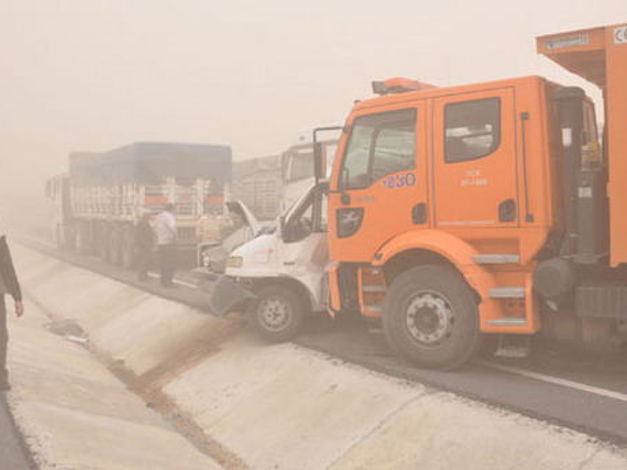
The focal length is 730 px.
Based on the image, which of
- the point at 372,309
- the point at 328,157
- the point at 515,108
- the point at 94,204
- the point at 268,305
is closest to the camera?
the point at 515,108

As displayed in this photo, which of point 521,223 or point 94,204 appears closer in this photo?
point 521,223

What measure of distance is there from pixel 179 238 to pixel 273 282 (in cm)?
948

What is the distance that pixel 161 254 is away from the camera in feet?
49.0

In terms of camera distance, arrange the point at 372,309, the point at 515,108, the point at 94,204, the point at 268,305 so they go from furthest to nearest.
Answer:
1. the point at 94,204
2. the point at 268,305
3. the point at 372,309
4. the point at 515,108

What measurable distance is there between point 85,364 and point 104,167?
1111 cm

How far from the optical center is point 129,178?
1869cm

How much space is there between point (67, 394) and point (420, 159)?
4.58m

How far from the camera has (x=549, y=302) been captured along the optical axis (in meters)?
6.46

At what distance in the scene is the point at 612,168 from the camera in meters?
5.93

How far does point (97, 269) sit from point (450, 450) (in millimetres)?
15422

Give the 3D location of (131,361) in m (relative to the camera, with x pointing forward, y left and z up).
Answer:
(11.48, 2.85, -1.98)

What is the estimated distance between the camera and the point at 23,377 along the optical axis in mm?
8199

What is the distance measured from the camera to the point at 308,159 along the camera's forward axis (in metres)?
16.1

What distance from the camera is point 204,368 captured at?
31.3ft

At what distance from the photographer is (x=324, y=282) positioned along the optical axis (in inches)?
348

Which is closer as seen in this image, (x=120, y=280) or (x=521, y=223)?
(x=521, y=223)

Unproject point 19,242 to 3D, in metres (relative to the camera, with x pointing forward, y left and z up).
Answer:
(33.90, 13.58, -0.35)

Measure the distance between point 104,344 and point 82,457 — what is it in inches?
303

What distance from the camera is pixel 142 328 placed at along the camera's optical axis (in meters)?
12.7

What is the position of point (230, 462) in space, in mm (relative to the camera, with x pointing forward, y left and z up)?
(6994, 799, -2182)

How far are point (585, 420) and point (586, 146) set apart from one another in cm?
230

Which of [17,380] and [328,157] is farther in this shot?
[328,157]
